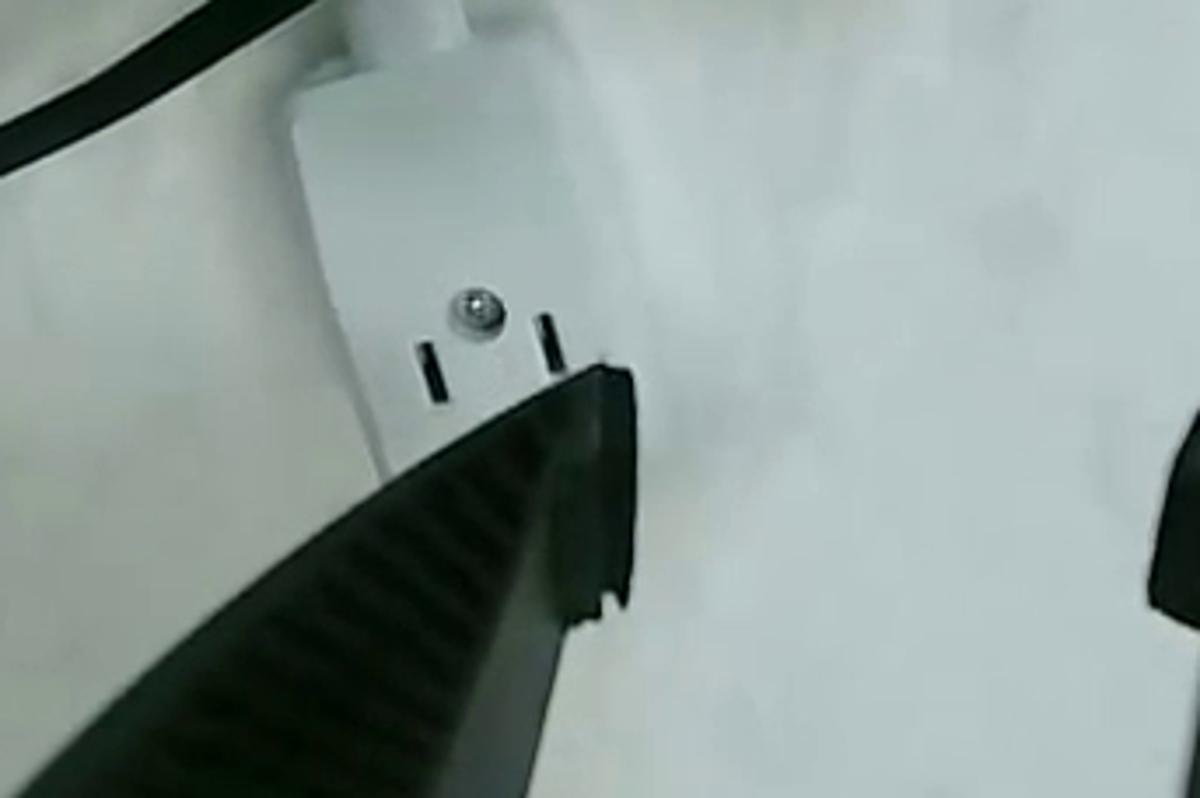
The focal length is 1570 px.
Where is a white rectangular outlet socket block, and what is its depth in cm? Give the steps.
Location: (432, 155)
Opposite edges: (325, 282), (587, 217)
Size in pixels = √((587 − 325)² + (282 − 217)²) = 270 px
Actual size ≈ 2.6 cm
Distance from the camera = focal length × actual size / size in pixels = 1570 × 2.6 / 270 = 15.1 cm
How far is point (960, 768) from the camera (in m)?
0.198
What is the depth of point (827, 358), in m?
0.179
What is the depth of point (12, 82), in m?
0.164
